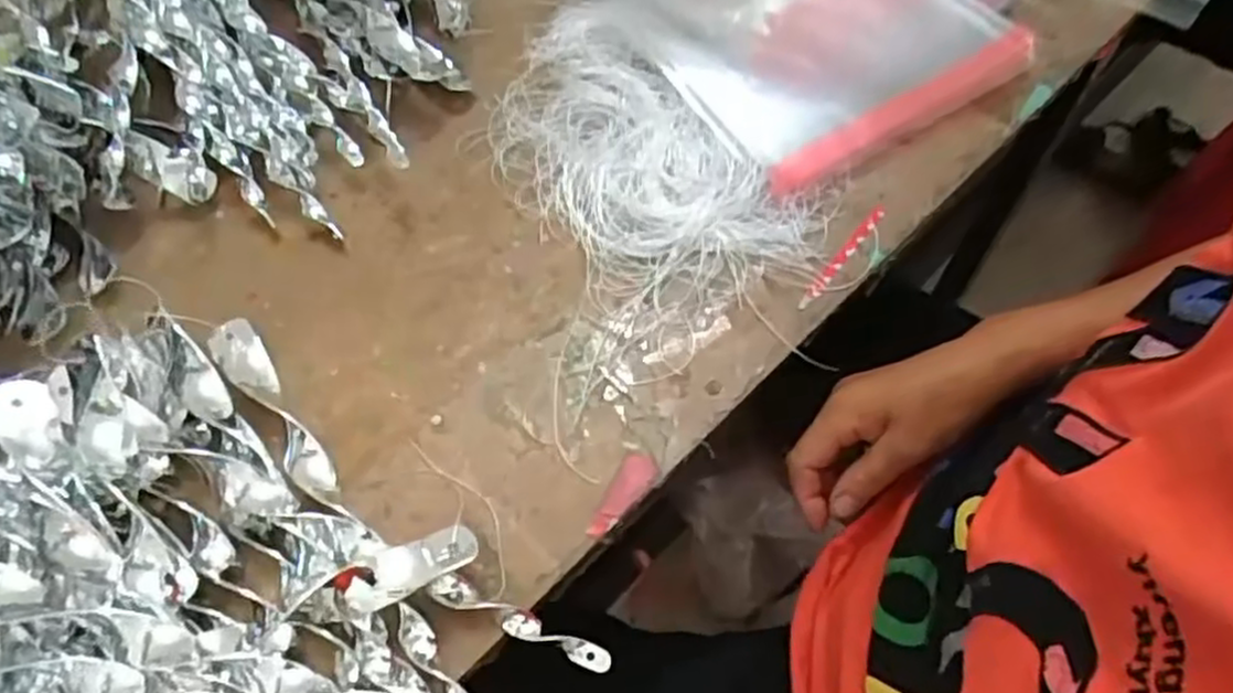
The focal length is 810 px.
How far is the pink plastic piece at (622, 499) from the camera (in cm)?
40.6
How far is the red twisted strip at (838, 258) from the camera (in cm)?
49.0
